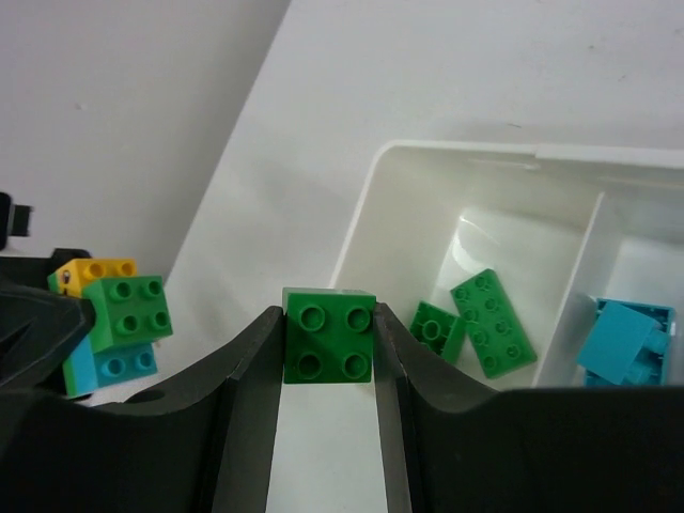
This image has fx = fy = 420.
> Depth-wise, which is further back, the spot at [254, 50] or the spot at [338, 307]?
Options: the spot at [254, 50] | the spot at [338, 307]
the spot at [254, 50]
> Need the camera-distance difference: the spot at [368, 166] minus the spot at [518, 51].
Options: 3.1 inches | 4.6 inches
3.1 inches
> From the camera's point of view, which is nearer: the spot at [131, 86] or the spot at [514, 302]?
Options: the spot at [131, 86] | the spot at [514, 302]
the spot at [514, 302]
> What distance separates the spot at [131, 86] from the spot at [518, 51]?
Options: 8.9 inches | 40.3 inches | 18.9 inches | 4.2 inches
18.9 inches
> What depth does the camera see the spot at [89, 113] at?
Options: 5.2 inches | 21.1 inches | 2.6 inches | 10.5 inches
21.1 inches
